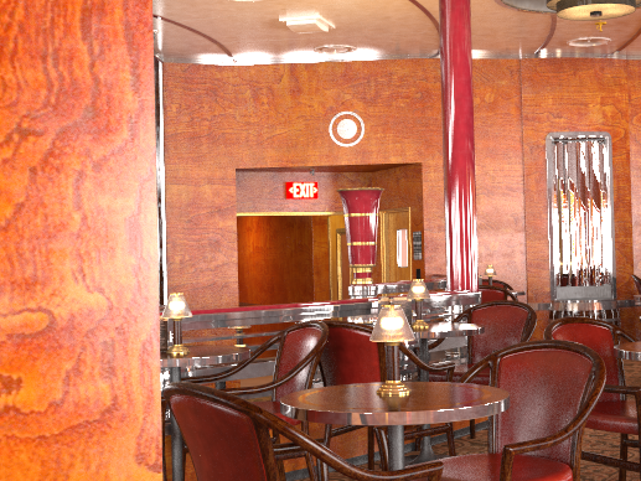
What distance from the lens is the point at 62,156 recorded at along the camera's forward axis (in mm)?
2114

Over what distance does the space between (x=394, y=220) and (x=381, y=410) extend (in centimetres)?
969

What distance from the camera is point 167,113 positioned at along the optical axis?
11543 millimetres

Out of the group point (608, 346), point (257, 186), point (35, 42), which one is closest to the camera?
point (35, 42)

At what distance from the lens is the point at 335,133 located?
11.7m

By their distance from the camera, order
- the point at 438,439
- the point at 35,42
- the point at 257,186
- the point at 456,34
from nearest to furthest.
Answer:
the point at 35,42 → the point at 438,439 → the point at 456,34 → the point at 257,186

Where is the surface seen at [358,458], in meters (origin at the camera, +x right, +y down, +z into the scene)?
(0.21, 1.15, 5.82)

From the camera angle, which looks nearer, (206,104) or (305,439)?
(305,439)

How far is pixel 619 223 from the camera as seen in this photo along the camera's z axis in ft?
38.6

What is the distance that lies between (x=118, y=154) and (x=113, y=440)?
0.55 m

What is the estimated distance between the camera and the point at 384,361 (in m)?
4.97

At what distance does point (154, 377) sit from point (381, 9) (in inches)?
299

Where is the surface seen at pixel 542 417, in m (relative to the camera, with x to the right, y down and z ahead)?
(0.72, 0.57, 3.54)

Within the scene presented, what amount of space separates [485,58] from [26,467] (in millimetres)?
10136

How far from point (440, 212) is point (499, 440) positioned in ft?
26.4

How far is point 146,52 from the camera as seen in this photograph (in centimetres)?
220

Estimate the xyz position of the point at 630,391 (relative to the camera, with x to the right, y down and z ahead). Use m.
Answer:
(1.19, 0.58, 4.16)

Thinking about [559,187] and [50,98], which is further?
[559,187]

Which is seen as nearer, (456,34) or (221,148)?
(456,34)

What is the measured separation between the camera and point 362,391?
319 centimetres

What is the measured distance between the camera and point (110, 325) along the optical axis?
84.7 inches

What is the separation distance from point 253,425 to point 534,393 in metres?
1.32

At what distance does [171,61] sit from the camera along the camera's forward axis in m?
11.6
